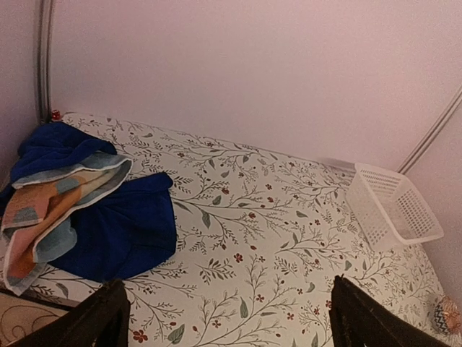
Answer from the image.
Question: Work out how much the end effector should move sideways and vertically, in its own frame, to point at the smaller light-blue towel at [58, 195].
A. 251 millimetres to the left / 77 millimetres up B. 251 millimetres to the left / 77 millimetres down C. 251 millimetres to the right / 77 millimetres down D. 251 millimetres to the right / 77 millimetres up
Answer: B

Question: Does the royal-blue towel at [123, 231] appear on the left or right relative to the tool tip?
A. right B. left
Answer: B

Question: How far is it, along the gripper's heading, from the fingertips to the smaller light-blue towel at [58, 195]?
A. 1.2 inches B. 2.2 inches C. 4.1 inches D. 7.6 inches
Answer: D

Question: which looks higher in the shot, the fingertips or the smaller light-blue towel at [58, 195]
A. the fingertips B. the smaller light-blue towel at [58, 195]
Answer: B

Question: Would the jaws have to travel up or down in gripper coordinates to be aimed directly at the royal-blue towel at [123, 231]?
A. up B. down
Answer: B

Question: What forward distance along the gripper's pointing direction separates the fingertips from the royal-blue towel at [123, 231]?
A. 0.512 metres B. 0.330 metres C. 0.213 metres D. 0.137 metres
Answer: C

